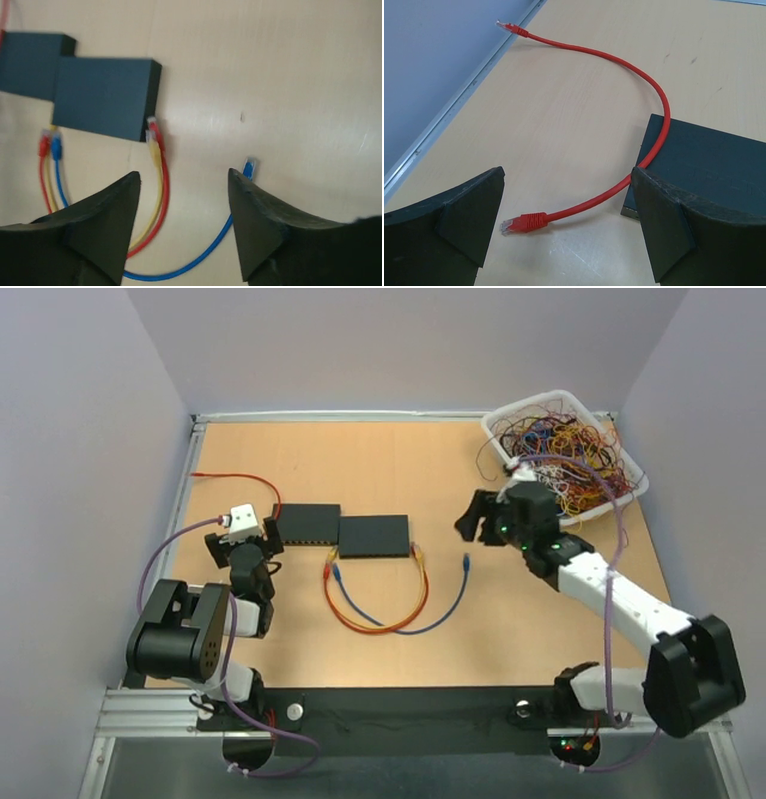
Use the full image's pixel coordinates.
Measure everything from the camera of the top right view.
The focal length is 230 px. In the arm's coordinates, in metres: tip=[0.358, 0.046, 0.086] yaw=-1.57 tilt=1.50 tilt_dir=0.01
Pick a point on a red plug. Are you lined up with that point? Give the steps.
Red plug: pixel (522, 223)
Spot straight below the gripper: (573, 203)
Error right in the image ≈ -0.043 m
Error up in the image ≈ -0.013 m
Image right, in the arm's axes = (cos(yaw), sin(yaw)) = (cos(-1.57), sin(-1.57)) = (0.001, -1.000)
Image up, in the arm's axes = (-sin(yaw), cos(yaw)) = (1.000, 0.001)
Move = error right · image right + error up · image up = -0.043 · (0.001, -1.000) + (-0.013) · (1.000, 0.001) = (-0.013, 0.043) m
Goal = tip + move = (0.358, 0.046) + (-0.013, 0.043) = (0.345, 0.089) m
Length of the move = √((-0.013)² + 0.043²) = 0.045 m
Lined up (within 0.02 m)? 0.045 ≥ 0.02, so no
